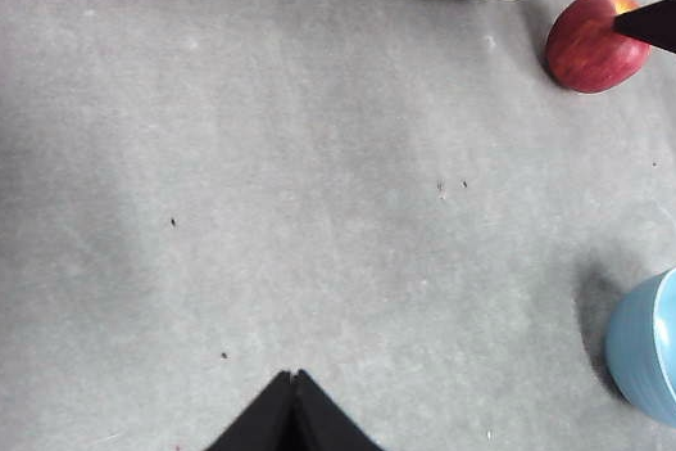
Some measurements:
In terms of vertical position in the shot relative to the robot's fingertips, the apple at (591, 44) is further up.
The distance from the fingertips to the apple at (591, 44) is 44 cm.
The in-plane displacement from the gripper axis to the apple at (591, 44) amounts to 23 cm right and 8 cm up.
